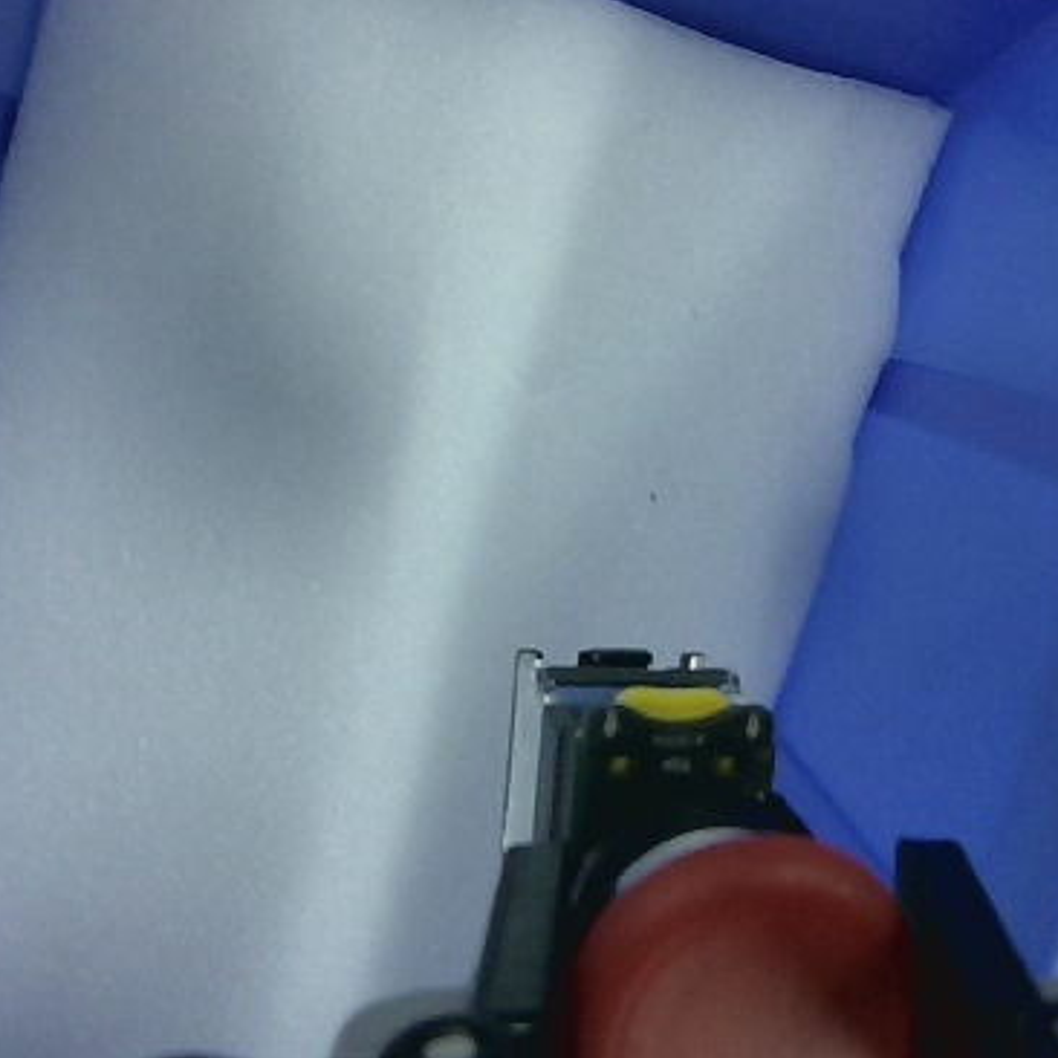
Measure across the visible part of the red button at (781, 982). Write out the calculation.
Physical size ~ 3.5 cm
Edge pixels: (573, 982), (909, 982)
Size in the image = 909 - 573 = 336 px
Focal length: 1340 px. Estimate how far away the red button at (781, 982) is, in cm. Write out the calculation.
Distance = focal length * physical size / size in the image = 1340 * 3.5 / 336 = 14.0 cm
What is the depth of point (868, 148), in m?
0.273
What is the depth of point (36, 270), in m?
0.245
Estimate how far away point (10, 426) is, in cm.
24.8
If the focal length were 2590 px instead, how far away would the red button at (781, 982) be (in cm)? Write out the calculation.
Distance = focal length * physical size / size in the image = 2590 * 3.5 / 336 = 27.0 cm
